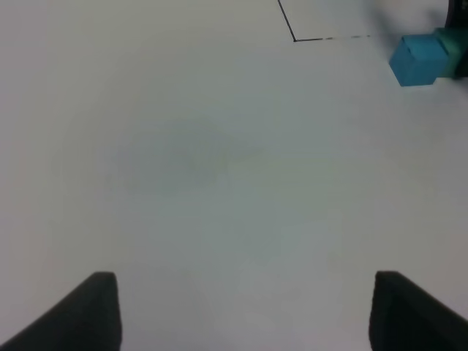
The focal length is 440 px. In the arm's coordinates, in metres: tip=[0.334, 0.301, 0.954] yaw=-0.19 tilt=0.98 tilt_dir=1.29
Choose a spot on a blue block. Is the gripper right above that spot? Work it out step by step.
Blue block: at (418, 60)
Going straight down, the gripper lands: below the image
Error right in the image ≈ 0.198 m
Error up in the image ≈ 0.291 m
Image right, in the arm's axes = (cos(yaw), sin(yaw)) = (cos(-0.19), sin(-0.19)) = (0.982, -0.189)
Image up, in the arm's axes = (-sin(yaw), cos(yaw)) = (0.189, 0.982)
Move = error right × image right + error up × image up = 0.198 × (0.982, -0.189) + 0.291 × (0.189, 0.982) = (0.249, 0.248) m
Target = tip + move = (0.334, 0.301) + (0.249, 0.248) = (0.583, 0.549) m
Distance to move = √(0.249² + 0.248²) = 0.351 m
Lined up (within 0.02 m)? 0.351 ≥ 0.02, so no
